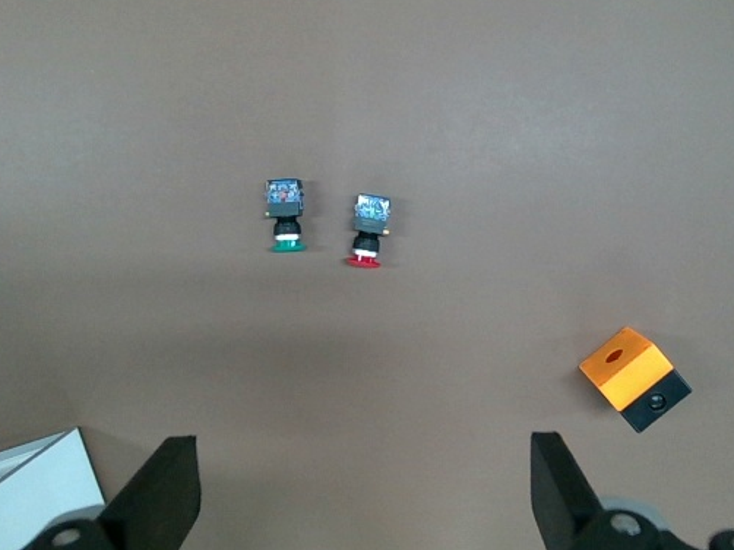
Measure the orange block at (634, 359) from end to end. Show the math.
Physical size ~ 7.0 cm
Opposite edges: (600, 389), (654, 343)
Size in the image = sqrt((654 - 600)**2 + (389 - 343)**2) = 71 px
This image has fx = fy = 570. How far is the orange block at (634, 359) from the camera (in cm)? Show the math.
Depth = focal length * physical size / size in the image = 570 * 7.0 / 71 = 56.2 cm
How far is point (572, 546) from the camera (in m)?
0.103
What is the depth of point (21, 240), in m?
0.645
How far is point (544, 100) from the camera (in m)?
0.616
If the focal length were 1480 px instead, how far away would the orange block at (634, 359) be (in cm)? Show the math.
Depth = focal length * physical size / size in the image = 1480 * 7.0 / 71 = 145.9 cm
